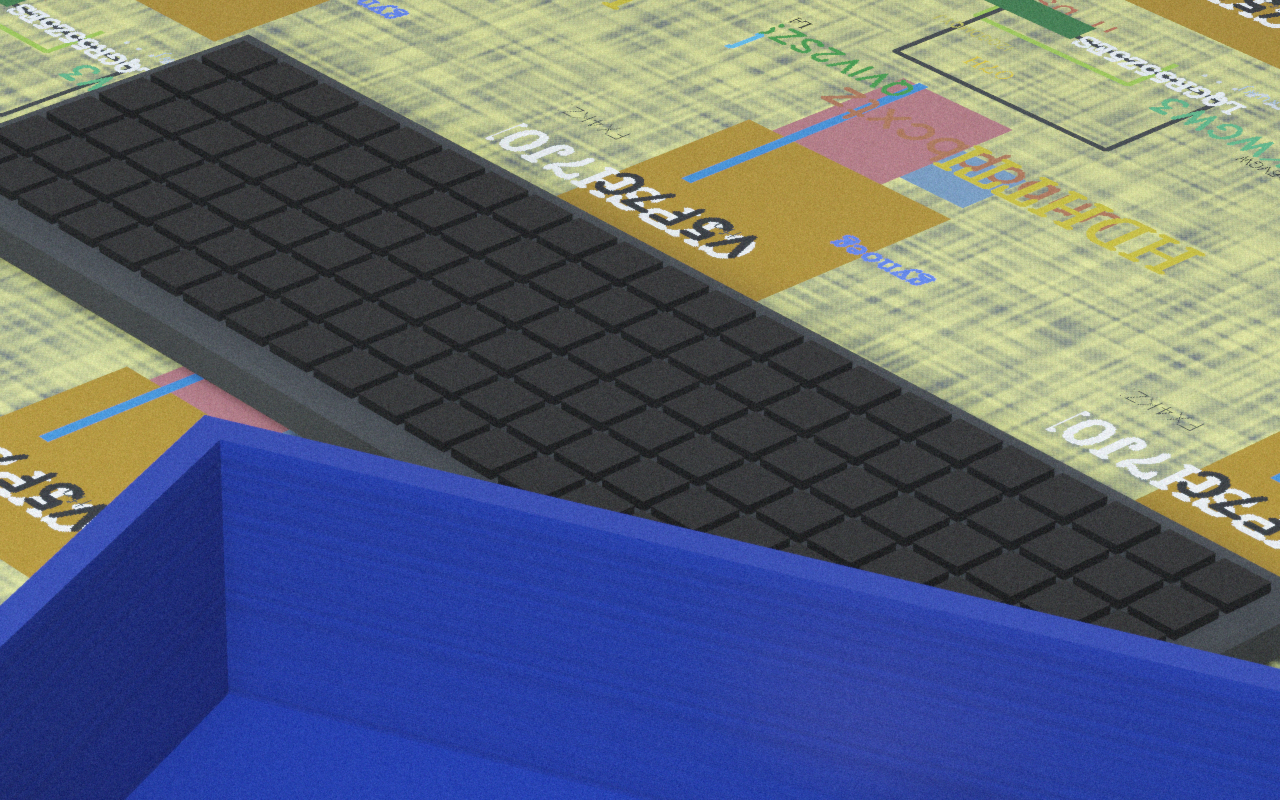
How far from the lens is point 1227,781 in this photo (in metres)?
1.268

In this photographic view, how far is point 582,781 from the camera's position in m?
1.347

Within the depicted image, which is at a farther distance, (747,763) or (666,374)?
(666,374)

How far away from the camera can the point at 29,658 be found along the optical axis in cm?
127.8

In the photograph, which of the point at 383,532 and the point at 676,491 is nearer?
the point at 383,532

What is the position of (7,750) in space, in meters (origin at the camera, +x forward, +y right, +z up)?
(1.278, -0.144, -0.080)

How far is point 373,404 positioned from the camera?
4.865 feet

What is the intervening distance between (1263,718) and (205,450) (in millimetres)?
265

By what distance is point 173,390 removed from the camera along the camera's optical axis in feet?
4.993

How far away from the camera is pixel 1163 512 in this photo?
1.469 m

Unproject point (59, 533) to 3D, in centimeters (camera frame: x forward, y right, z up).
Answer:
(145.5, -15.0, -3.5)

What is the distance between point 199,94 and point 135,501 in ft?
1.119

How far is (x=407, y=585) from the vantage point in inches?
52.87

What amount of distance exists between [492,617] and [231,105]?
34.1cm

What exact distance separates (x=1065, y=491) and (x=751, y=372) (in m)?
0.101

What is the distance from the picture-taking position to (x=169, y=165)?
1.602 m

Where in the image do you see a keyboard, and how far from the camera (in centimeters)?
(554, 349), 151.2 centimeters

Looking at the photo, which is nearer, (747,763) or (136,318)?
(747,763)
